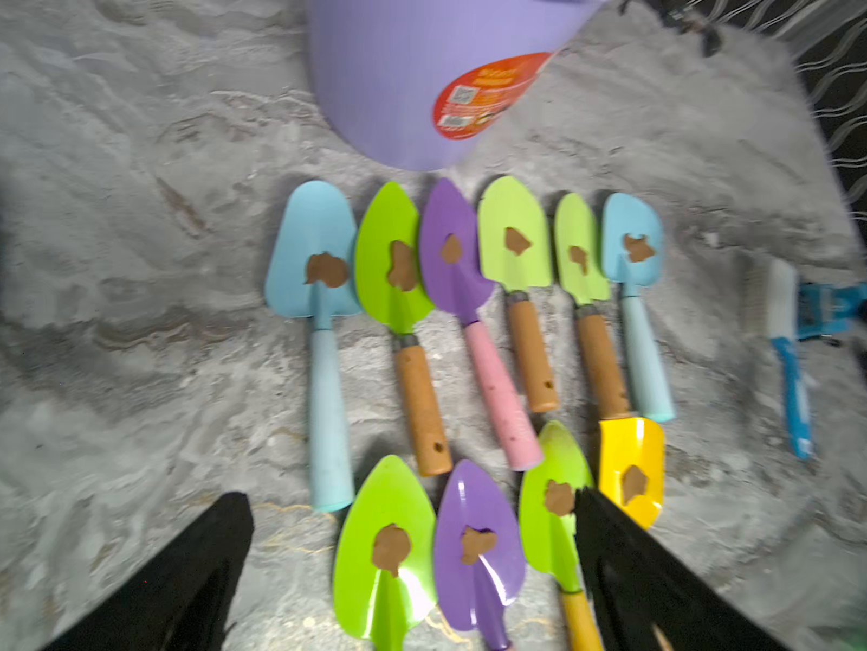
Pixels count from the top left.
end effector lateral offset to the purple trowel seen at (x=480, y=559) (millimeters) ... right by 45
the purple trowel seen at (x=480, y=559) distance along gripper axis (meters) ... 0.092
